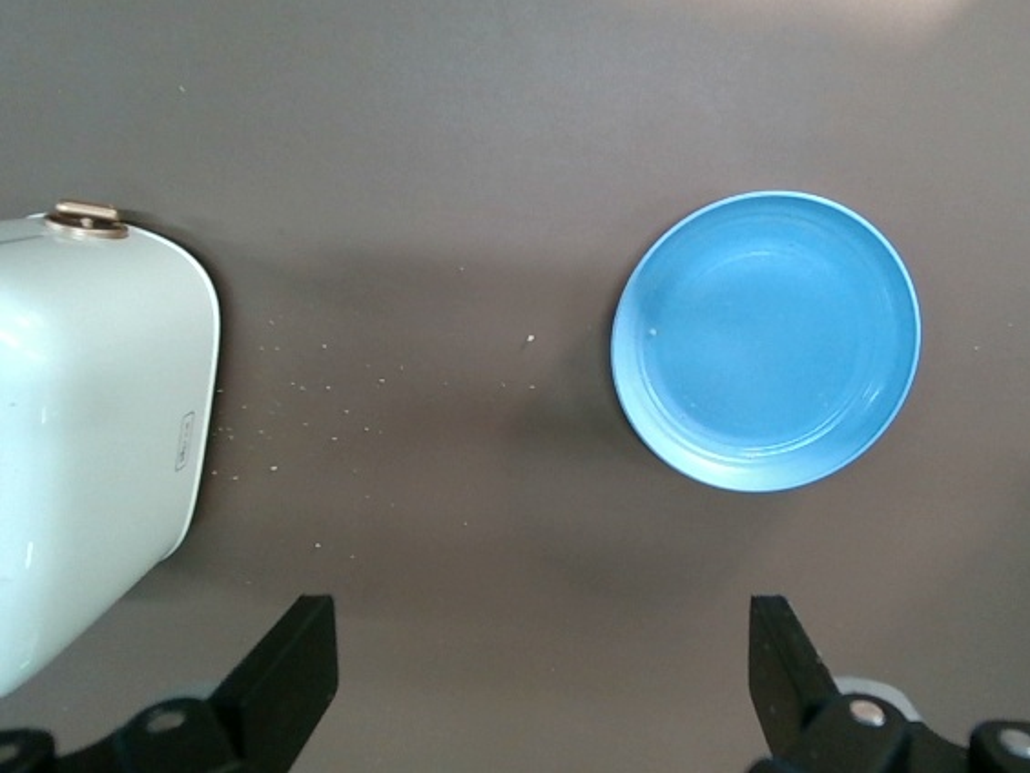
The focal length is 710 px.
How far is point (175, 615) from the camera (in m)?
0.51
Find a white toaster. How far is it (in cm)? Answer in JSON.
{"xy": [106, 307], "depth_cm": 33.8}
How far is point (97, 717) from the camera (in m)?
0.53
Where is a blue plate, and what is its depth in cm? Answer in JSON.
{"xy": [768, 327], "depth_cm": 46.5}
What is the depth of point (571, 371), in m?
0.47
